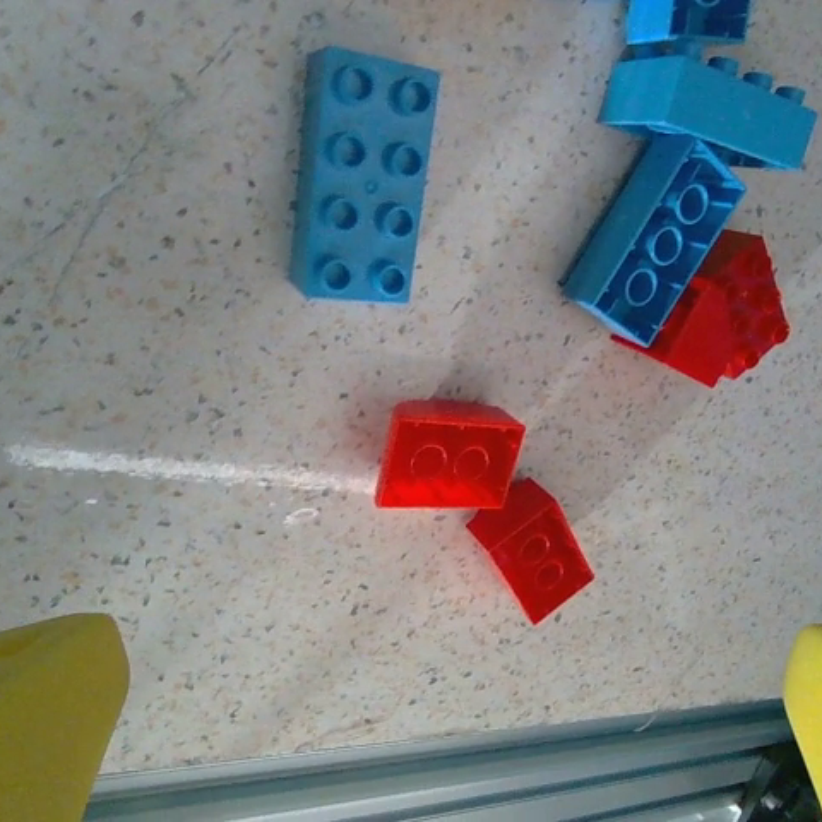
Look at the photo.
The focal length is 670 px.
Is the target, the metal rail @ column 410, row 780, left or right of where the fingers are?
left
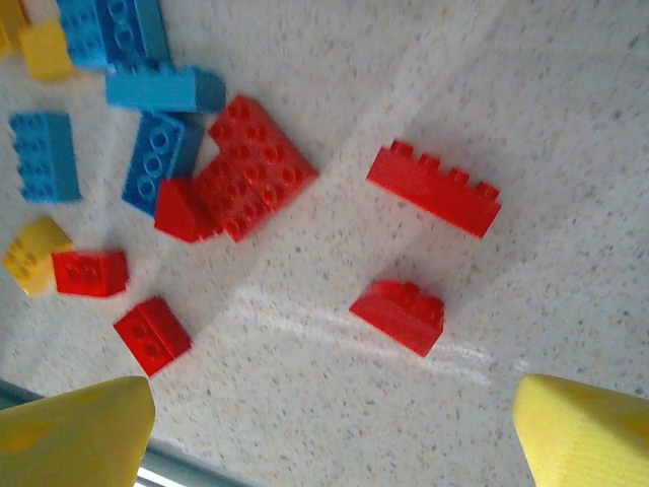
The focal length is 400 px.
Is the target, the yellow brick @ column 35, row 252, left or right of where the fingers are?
left
